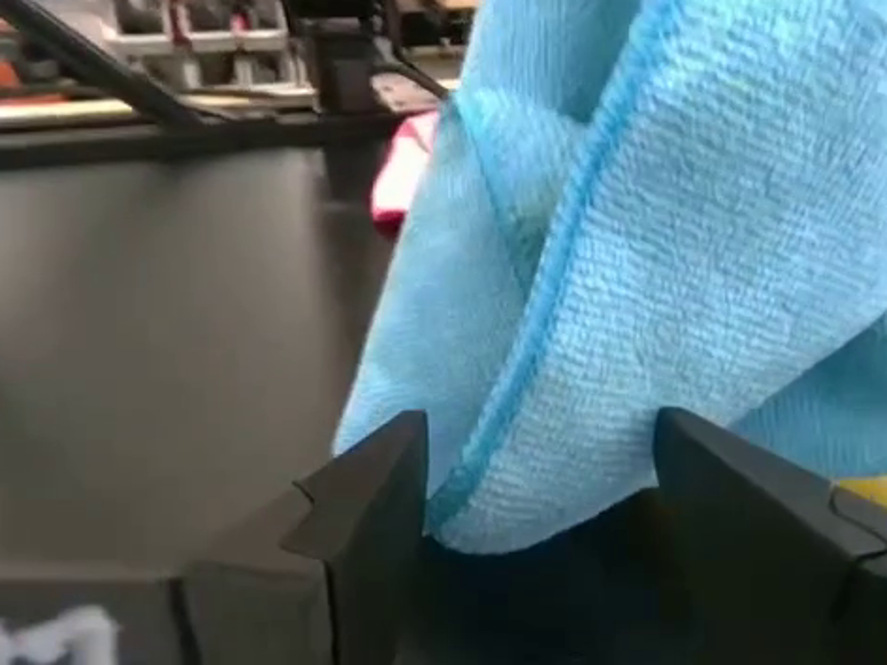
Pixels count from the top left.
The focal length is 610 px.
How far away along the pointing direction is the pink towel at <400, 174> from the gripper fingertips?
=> ~35 centimetres
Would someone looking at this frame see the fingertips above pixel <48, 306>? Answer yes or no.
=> no
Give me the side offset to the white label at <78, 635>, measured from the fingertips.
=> 3 centimetres to the left
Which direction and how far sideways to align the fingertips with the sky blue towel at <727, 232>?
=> 3 centimetres to the right
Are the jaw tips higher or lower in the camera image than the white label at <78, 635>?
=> higher
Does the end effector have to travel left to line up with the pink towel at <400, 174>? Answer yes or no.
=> yes
